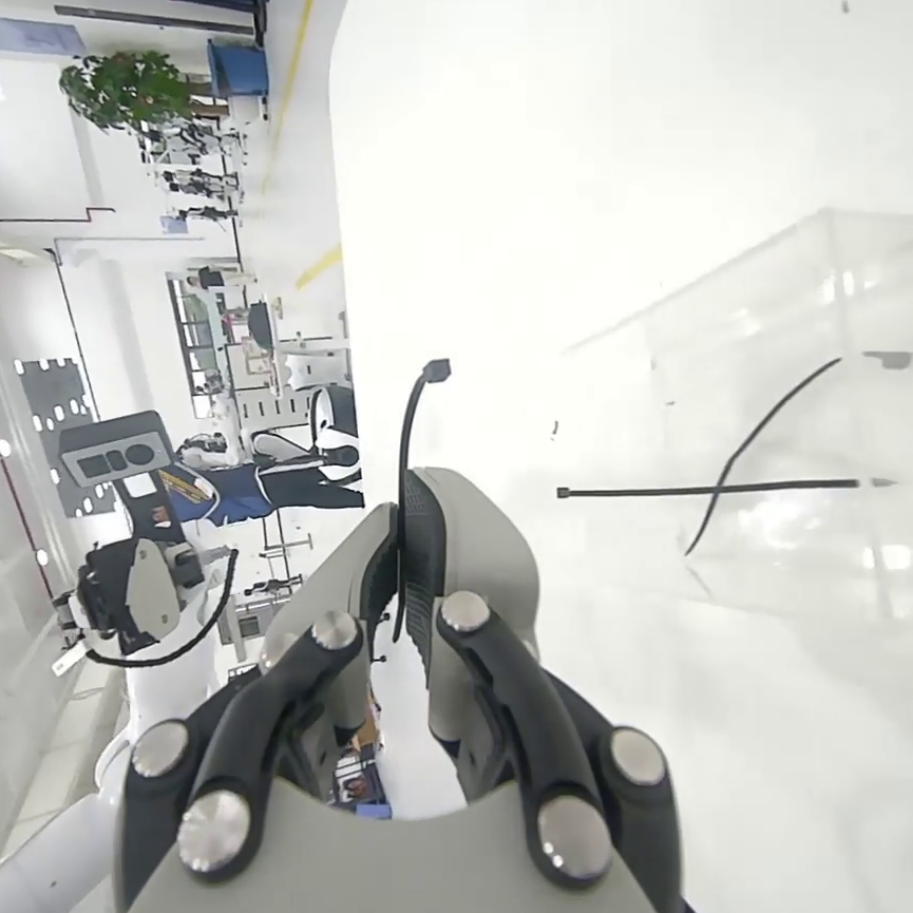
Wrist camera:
To slide the blue bin at (238, 69) to the horizontal centre of the photo, which way should it move, right or left? right
If the hand sits mid-frame, which side of it, left or right, has less room to spare because of the blue bin at (238, 69)? left
